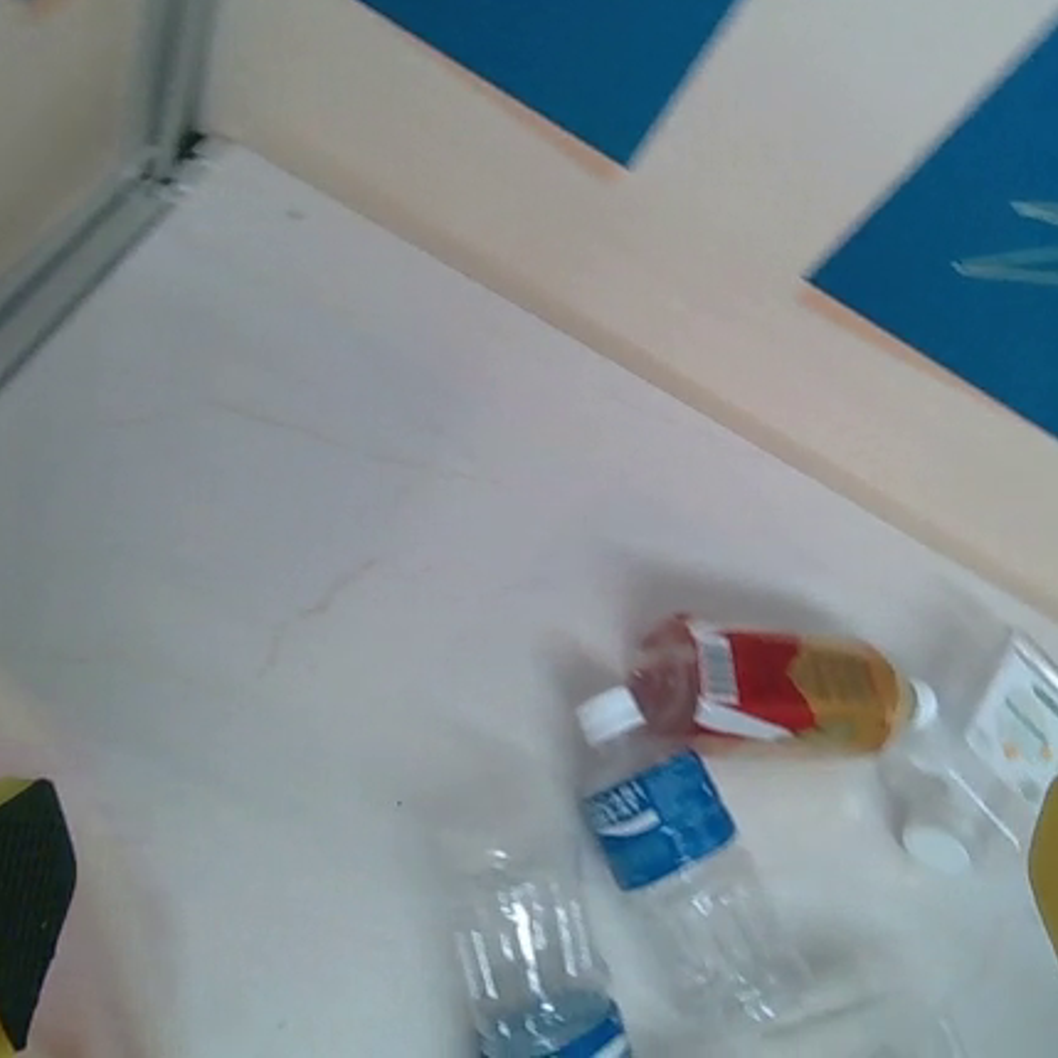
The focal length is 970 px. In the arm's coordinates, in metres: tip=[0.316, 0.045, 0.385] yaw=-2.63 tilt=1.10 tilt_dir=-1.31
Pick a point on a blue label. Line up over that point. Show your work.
Blue label: pixel (659, 822)
Spot straight below the gripper: (144, 1045)
Gap right in the picture ≈ 0.201 m
Gap up in the picture ≈ 0.089 m
Picture right, in the arm's axes = (cos(yaw), sin(yaw)) = (cos(-2.63), sin(-2.63)) = (-0.872, -0.490)
Picture up, in the arm's axes = (-sin(yaw), cos(yaw)) = (0.490, -0.872)
Move = gap right · picture right + gap up · picture up = 0.201 · (-0.872, -0.490) + 0.089 · (0.490, -0.872) = (-0.132, -0.176) m
New position = tip + move = (0.316, 0.045) + (-0.132, -0.176) = (0.184, -0.131) m
Length of the move = √((-0.132)² + (-0.176)²) = 0.220 m
Lined up to begin with (within 0.02 m)? 0.220 ≥ 0.02, so no
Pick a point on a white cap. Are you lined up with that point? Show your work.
White cap: pixel (610, 713)
Spot straight below the gripper: (144, 1045)
Gap right in the picture ≈ 0.185 m
Gap up in the picture ≈ 0.142 m
Picture right, in the arm's axes = (cos(yaw), sin(yaw)) = (cos(-2.63), sin(-2.63)) = (-0.872, -0.490)
Picture up, in the arm's axes = (-sin(yaw), cos(yaw)) = (0.490, -0.872)
Move = gap right · picture right + gap up · picture up = 0.185 · (-0.872, -0.490) + 0.142 · (0.490, -0.872) = (-0.092, -0.214) m
New position = tip + move = (0.316, 0.045) + (-0.092, -0.214) = (0.224, -0.169) m
Length of the move = √((-0.092)² + (-0.214)²) = 0.233 m
Lined up (within 0.02 m)? 0.233 ≥ 0.02, so no
